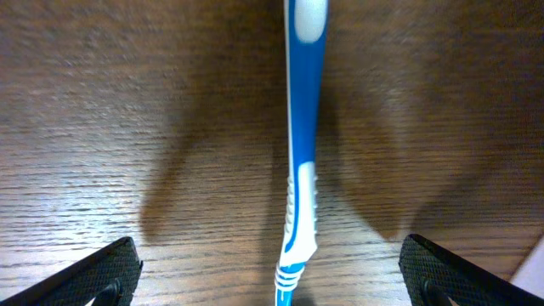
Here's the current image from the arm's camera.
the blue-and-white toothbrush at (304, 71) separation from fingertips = 61 millimeters
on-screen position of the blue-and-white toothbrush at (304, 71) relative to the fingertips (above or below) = above
